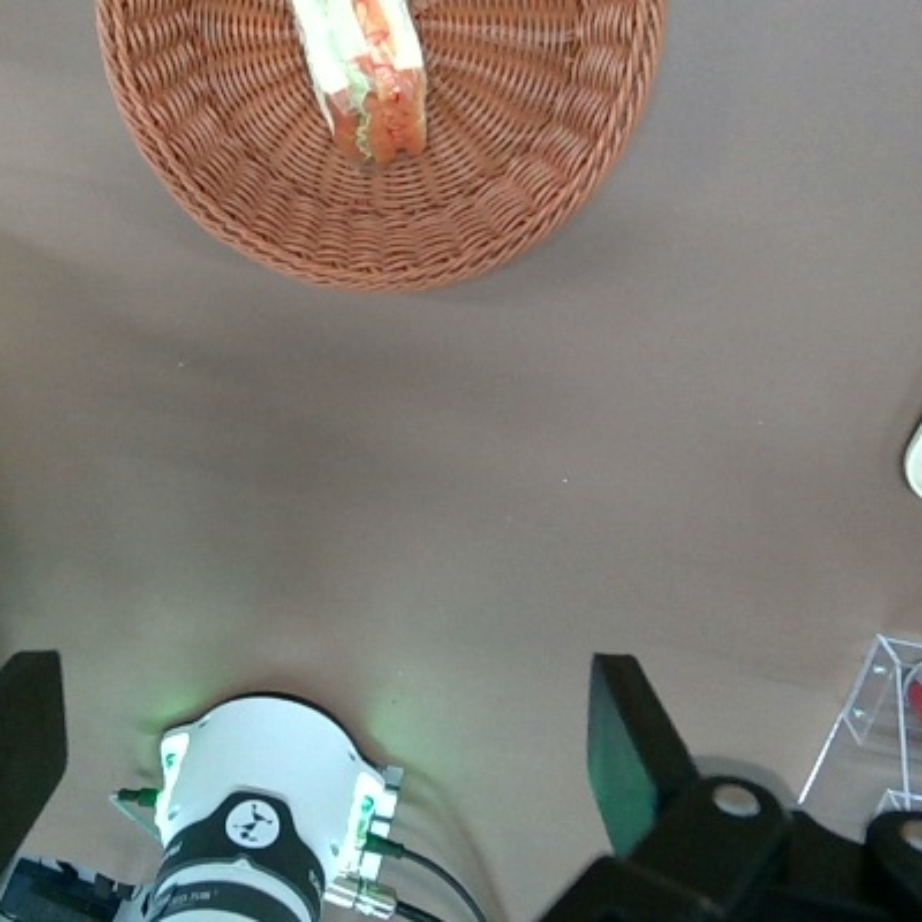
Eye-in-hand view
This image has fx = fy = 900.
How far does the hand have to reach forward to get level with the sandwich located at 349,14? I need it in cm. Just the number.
27.9

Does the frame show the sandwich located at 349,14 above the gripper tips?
yes

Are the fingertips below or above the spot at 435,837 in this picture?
above

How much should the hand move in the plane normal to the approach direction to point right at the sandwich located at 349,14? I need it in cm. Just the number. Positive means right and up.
(-1.0, 17.7)

